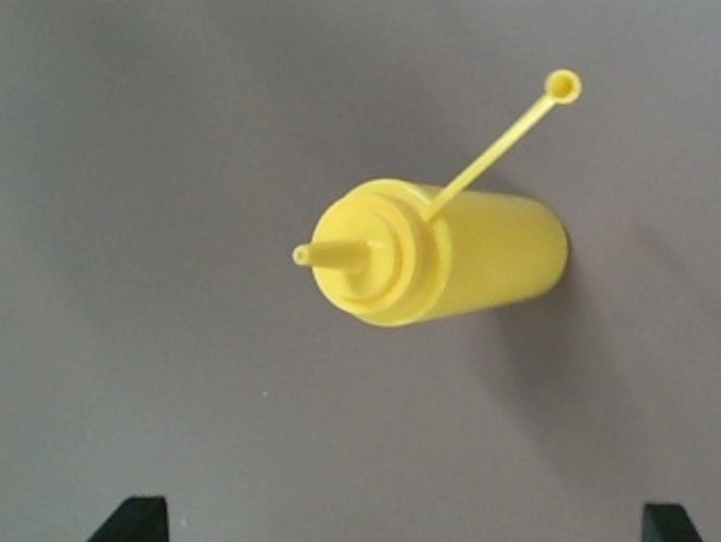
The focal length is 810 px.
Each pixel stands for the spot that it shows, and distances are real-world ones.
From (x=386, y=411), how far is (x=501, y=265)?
0.454 ft

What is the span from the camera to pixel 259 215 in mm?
447

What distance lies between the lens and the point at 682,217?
0.338 m

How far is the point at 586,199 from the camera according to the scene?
1.174 ft

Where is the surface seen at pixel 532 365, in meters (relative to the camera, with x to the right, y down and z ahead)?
(0.082, 0.045, 0.377)

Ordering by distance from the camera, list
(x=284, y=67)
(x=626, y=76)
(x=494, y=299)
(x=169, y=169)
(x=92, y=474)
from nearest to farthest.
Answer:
(x=494, y=299), (x=626, y=76), (x=284, y=67), (x=169, y=169), (x=92, y=474)

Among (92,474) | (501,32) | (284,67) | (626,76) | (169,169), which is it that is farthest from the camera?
(92,474)

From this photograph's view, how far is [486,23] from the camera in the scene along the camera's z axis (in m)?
0.374

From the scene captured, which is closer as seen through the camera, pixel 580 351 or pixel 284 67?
pixel 580 351

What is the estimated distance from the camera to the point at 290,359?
0.445m

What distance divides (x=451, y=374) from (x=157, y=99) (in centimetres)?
23.2

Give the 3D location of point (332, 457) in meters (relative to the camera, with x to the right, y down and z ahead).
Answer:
(-0.013, 0.098, 0.437)

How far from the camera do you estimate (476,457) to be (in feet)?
1.297

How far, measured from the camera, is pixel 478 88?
0.378 m

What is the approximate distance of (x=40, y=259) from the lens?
0.529 m

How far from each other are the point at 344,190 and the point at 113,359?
0.190 m

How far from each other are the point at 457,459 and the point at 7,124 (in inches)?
13.91

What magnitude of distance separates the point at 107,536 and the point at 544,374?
267 mm

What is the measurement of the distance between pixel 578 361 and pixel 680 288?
0.058 meters

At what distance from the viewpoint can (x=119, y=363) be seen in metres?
0.505

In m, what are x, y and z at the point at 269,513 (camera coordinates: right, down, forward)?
(-0.048, 0.133, 0.460)

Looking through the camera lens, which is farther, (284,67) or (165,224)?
(165,224)
